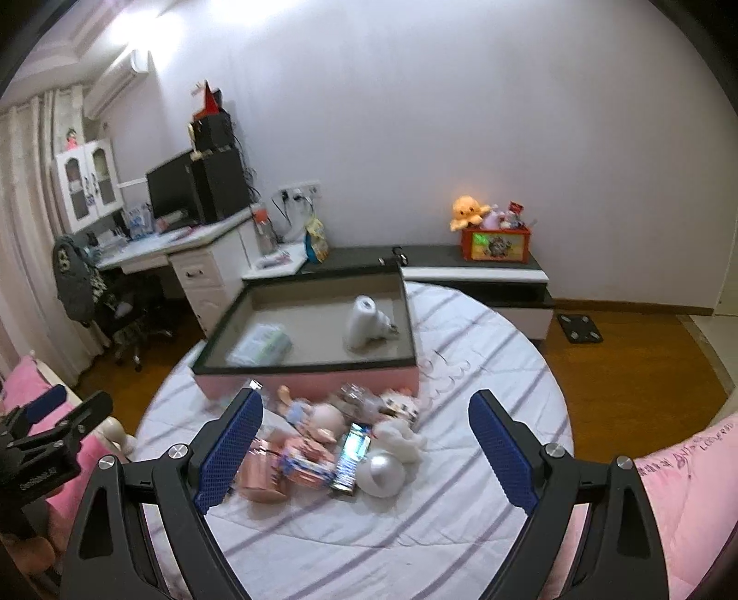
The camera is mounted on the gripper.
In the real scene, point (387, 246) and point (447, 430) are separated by 1.335 meters, point to point.
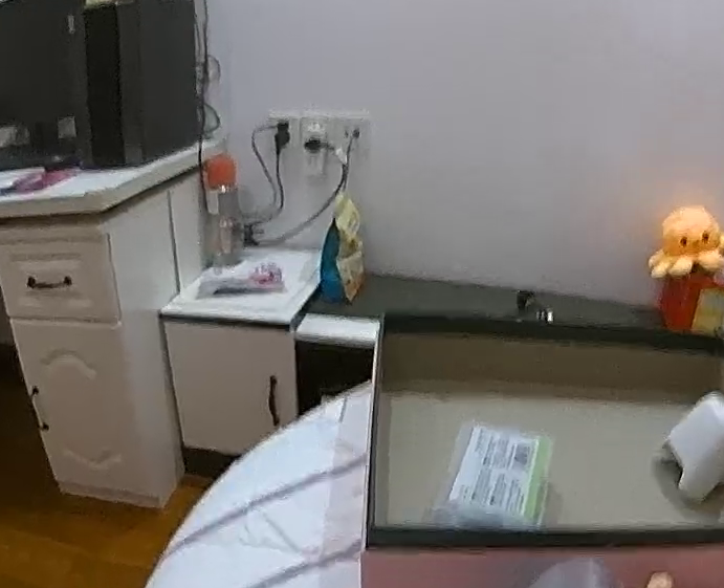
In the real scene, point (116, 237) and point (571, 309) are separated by 0.977 meters, point to point.
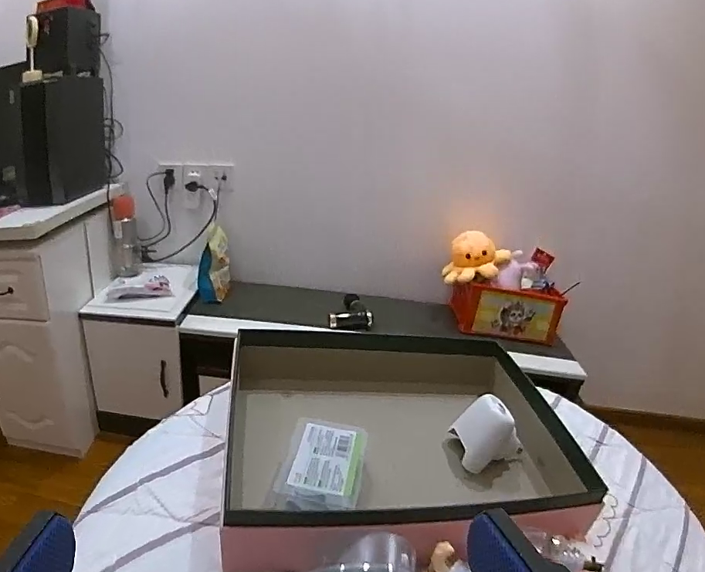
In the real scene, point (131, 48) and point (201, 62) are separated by 0.242 meters, point to point.
